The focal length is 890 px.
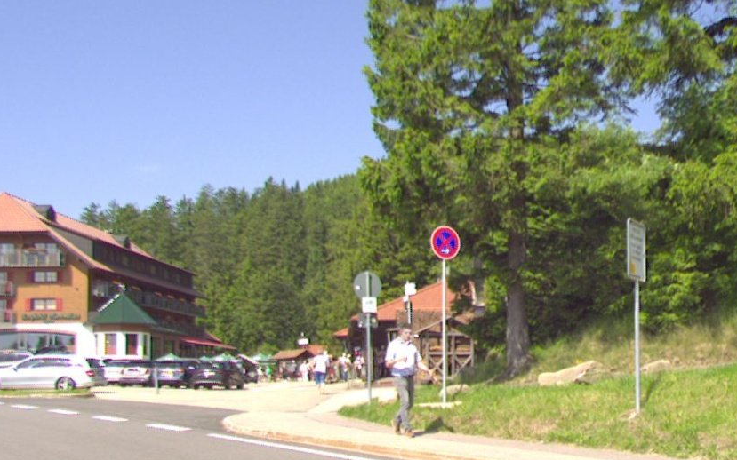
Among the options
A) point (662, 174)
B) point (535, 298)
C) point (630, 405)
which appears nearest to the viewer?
point (630, 405)

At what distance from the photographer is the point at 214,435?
16253 millimetres

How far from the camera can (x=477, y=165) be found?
19.3 metres

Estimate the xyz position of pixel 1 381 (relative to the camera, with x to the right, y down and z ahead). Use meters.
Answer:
(-13.59, 5.71, 36.41)

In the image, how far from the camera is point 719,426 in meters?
10.6

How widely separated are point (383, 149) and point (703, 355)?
10073 mm

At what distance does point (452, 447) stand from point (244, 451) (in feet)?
10.1

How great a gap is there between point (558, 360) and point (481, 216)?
3.96 m

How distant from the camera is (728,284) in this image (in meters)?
18.9

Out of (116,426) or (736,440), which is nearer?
(736,440)

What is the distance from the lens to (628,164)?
18.0 m

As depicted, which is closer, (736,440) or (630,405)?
(736,440)

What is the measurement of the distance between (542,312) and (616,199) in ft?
14.4

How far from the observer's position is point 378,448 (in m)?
12.2

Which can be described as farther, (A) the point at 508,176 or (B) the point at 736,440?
(A) the point at 508,176

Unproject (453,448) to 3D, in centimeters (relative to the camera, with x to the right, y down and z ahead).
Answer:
(121, 301, 1241)

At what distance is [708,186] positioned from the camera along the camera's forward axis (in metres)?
16.5

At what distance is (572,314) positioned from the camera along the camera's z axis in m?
23.0

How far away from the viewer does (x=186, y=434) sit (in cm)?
1678

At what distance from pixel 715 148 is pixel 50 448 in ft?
45.5

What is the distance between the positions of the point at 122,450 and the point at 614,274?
11.5m

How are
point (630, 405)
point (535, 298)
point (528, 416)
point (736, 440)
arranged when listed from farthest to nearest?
point (535, 298), point (528, 416), point (630, 405), point (736, 440)

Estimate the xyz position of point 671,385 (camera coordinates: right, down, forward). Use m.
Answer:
(4.57, 2.26, 12.76)
